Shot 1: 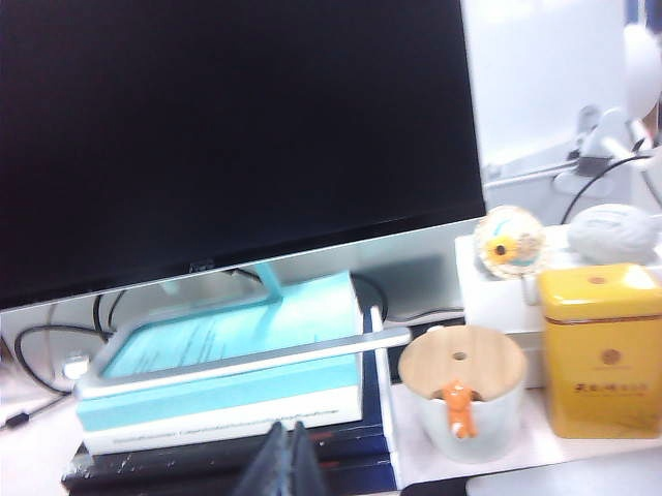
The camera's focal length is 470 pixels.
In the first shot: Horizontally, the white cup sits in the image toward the right.
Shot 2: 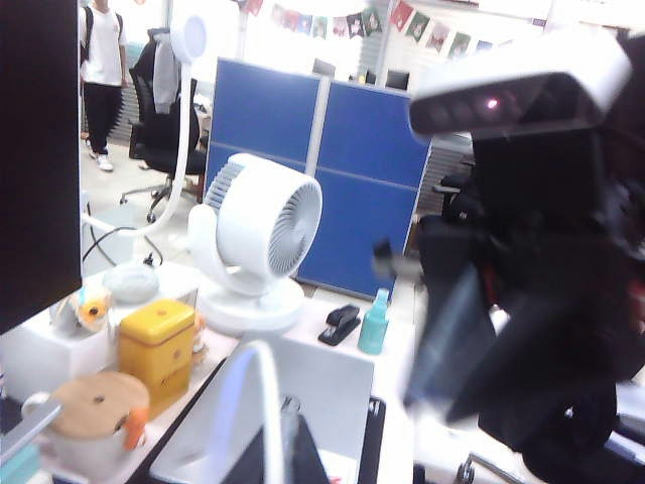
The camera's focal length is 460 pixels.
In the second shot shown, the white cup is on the left.
